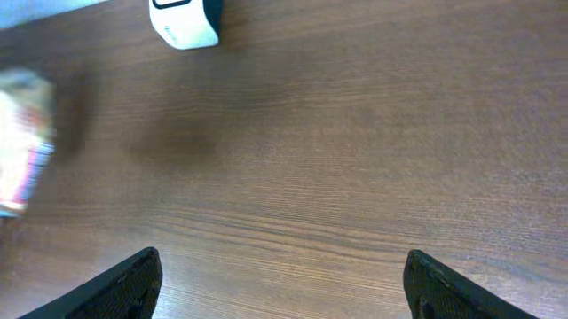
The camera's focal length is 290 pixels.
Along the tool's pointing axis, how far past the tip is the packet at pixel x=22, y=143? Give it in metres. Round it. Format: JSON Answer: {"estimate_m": 0.21}
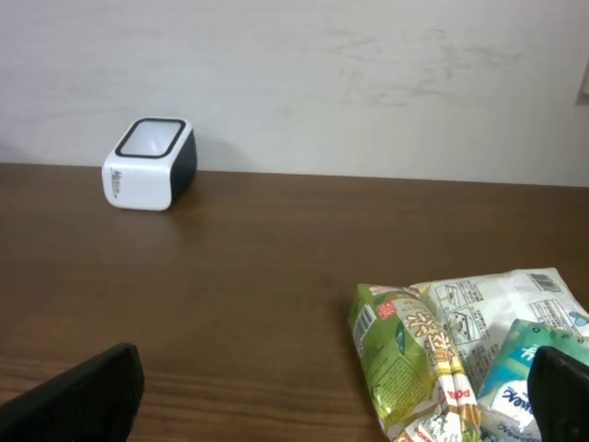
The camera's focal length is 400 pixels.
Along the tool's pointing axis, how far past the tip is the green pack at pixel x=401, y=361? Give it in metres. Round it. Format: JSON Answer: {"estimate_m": 0.12}
